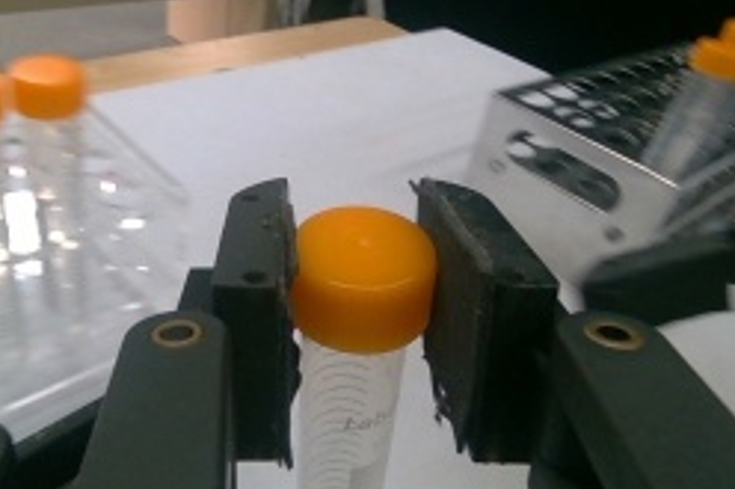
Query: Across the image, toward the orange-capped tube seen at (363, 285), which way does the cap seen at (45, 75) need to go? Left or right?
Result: right
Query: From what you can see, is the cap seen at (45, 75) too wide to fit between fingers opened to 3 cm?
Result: no
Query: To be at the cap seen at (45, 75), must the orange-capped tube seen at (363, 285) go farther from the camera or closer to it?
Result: farther
